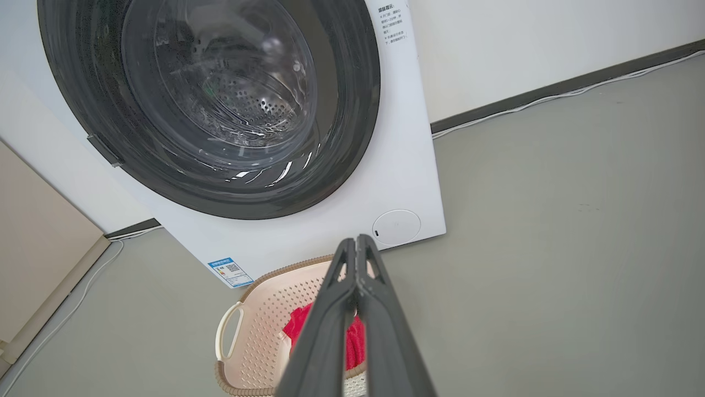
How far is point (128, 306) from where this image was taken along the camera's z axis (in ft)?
3.170

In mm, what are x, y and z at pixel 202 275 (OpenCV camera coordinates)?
(-525, 194, 942)

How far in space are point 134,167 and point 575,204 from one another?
0.938m

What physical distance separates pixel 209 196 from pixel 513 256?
649mm

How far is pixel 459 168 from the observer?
86.6 cm

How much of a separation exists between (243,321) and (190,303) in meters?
0.432

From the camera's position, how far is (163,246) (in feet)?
3.946

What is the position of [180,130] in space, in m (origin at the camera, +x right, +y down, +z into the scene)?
(-0.331, -0.171, 0.514)

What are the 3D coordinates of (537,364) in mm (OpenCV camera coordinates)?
(291, 229, 419)

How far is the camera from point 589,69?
968mm

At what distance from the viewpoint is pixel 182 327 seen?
78.9 cm

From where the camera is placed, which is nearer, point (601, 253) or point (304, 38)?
point (304, 38)

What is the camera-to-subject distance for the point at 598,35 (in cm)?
89.7

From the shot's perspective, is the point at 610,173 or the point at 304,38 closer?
the point at 304,38

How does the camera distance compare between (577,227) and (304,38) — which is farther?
(577,227)

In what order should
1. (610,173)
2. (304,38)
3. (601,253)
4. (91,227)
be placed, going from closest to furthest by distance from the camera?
(304,38) → (601,253) → (610,173) → (91,227)

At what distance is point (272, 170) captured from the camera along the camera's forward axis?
21.00 inches

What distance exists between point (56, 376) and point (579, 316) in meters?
1.435

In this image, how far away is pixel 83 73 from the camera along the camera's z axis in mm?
401

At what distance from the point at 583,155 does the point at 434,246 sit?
49.0cm

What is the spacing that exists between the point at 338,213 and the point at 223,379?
0.377m

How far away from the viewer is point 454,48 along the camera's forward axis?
91.9 centimetres

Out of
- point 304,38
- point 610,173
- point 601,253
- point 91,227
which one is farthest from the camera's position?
point 91,227
